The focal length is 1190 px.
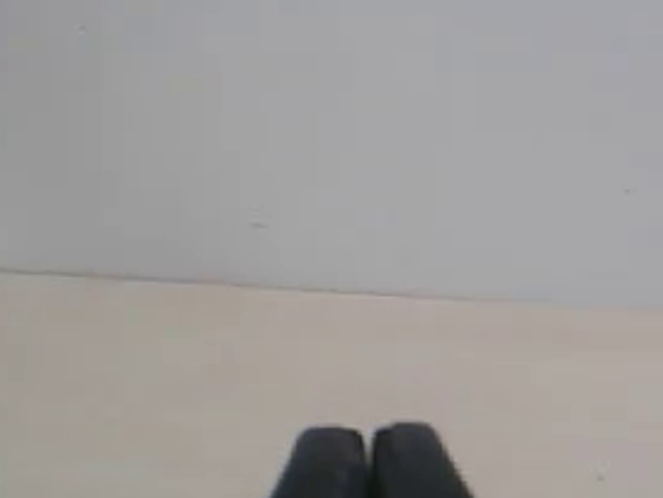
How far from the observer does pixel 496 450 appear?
602 mm

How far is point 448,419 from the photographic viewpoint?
622 millimetres

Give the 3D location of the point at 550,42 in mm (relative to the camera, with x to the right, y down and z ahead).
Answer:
(116, -110, 628)

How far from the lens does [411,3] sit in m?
0.628

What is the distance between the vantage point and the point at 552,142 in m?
0.660

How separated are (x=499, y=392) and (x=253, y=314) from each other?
0.151 m

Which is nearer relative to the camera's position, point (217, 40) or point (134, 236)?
point (217, 40)

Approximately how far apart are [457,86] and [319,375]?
17.5cm

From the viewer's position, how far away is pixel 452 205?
2.267ft

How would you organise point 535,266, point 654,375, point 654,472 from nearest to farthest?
point 654,472 → point 654,375 → point 535,266

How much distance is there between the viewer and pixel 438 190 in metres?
0.687

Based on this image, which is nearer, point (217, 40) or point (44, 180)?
point (217, 40)

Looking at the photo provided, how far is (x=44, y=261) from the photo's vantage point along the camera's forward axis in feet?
2.470

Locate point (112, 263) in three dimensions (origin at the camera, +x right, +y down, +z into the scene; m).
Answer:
(-0.136, 0.009, 0.747)

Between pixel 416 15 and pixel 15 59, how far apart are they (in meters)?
0.230

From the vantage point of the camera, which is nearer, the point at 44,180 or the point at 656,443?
the point at 656,443

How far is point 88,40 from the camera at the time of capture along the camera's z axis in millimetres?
667

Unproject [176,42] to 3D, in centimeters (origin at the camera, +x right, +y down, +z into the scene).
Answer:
(-8.6, -11.4, 65.9)

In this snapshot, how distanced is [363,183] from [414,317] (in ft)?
0.273

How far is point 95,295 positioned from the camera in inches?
28.07

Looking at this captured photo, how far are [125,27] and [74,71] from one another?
4.3 cm

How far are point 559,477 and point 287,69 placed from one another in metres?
0.260

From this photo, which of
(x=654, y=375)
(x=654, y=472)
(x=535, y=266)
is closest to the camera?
(x=654, y=472)
